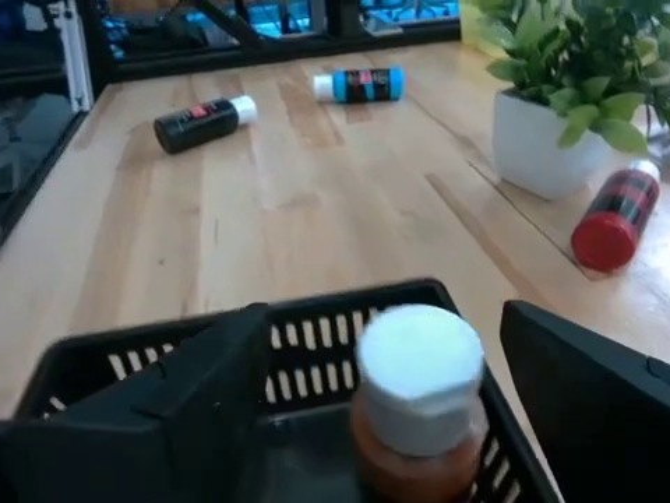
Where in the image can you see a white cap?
(416, 384)

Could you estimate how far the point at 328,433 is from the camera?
0.19 m

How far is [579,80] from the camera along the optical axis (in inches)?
10.71

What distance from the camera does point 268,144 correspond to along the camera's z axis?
0.44 meters

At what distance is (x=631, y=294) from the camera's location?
0.801 feet

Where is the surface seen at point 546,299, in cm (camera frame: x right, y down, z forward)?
(11.7, 2.7, 24.7)

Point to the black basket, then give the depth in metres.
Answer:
(316, 336), 0.192 metres

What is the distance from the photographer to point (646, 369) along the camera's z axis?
0.07m

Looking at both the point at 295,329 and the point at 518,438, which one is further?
the point at 295,329

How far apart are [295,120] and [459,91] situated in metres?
0.20

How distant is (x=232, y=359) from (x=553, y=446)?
0.06m

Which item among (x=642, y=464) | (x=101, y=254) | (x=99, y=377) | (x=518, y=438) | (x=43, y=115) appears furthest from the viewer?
(x=43, y=115)

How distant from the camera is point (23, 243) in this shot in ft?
1.10

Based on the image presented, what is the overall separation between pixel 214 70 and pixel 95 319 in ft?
1.66

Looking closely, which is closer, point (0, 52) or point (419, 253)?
point (419, 253)

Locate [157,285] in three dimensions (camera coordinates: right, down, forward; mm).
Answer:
(-109, 21, 285)

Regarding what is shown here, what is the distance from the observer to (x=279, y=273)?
286 millimetres

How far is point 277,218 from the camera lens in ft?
1.10

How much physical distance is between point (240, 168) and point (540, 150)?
245 millimetres
